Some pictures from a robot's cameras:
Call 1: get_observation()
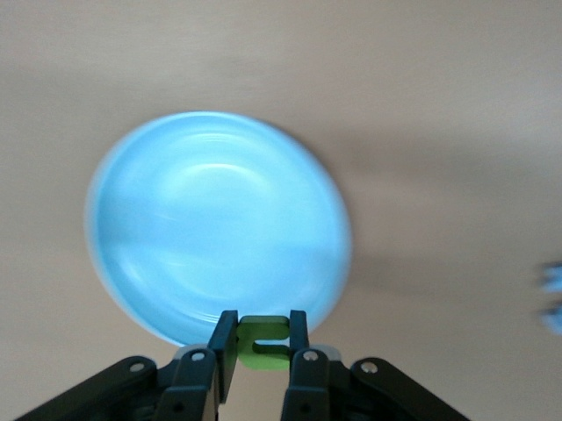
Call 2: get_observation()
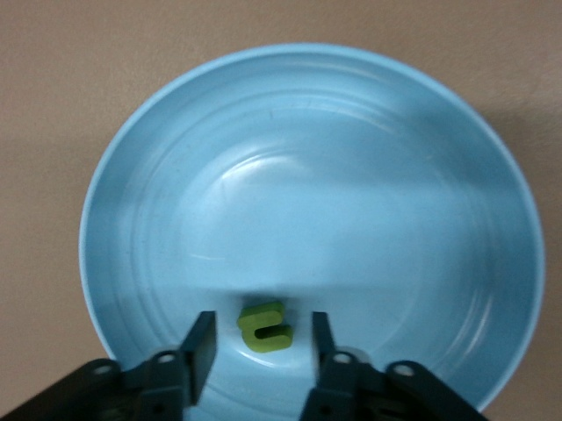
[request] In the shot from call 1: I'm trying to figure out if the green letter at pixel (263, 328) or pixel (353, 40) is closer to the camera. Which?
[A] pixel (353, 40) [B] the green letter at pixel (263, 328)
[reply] [B]
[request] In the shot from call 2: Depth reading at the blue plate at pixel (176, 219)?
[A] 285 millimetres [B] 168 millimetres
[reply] [B]
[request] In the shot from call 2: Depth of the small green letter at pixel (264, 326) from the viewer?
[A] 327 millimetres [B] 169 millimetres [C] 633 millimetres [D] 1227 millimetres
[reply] [B]
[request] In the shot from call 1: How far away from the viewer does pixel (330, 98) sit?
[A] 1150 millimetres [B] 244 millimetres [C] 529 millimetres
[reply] [B]
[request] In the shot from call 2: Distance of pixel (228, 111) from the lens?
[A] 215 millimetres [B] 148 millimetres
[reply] [B]
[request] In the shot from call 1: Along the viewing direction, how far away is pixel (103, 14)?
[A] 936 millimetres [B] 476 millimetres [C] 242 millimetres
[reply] [C]
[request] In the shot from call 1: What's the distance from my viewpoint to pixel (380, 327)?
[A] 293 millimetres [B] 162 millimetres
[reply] [A]
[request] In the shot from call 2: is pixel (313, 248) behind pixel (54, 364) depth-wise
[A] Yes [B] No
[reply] [B]
